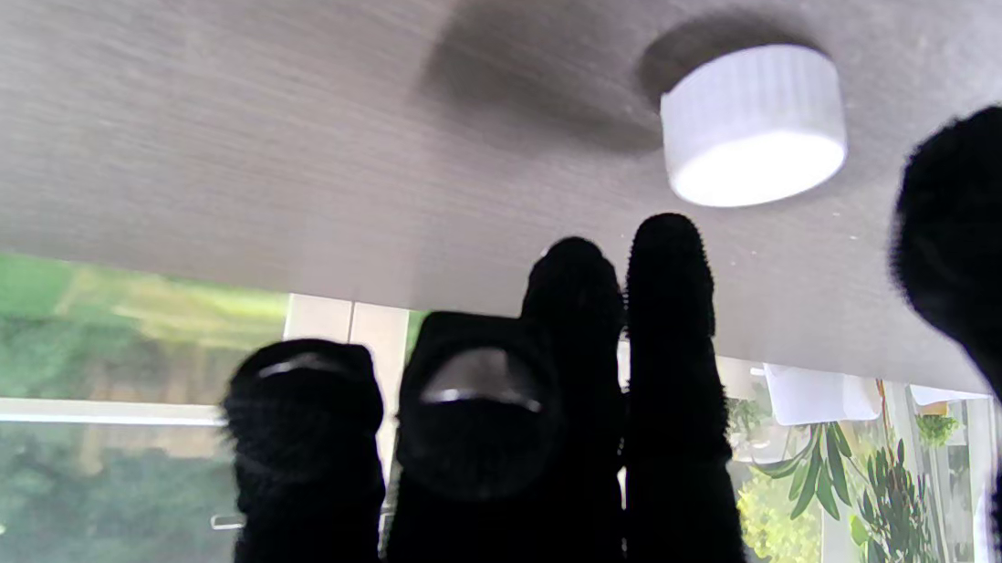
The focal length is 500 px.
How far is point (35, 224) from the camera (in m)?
0.217
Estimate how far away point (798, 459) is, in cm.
60.4
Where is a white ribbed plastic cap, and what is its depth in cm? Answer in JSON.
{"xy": [752, 113], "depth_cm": 8.2}
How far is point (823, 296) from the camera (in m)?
0.248
